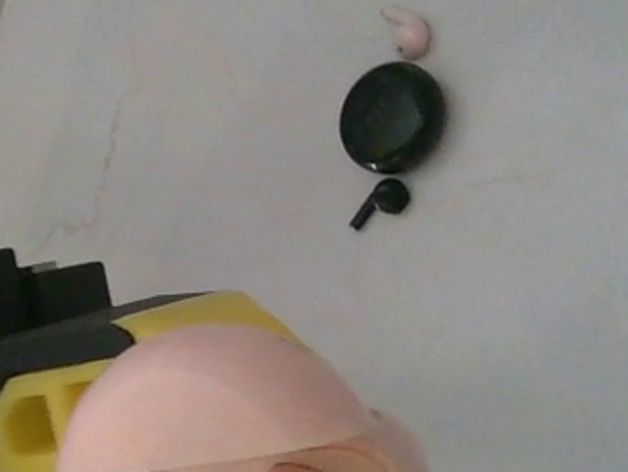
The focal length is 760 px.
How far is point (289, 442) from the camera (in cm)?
9.3
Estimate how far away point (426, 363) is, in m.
0.33
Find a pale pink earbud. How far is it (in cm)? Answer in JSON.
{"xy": [411, 26], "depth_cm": 33.6}
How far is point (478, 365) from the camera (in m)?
0.31
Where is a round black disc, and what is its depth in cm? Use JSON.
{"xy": [393, 114], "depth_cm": 32.6}
